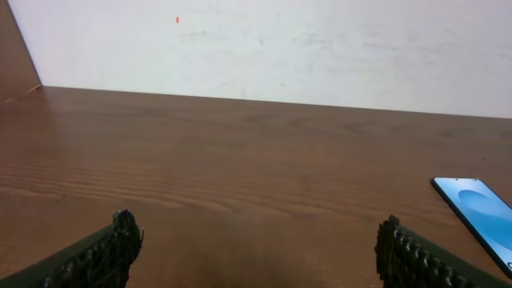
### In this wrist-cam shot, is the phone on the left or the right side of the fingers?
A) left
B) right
B

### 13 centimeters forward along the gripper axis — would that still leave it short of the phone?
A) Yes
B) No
A

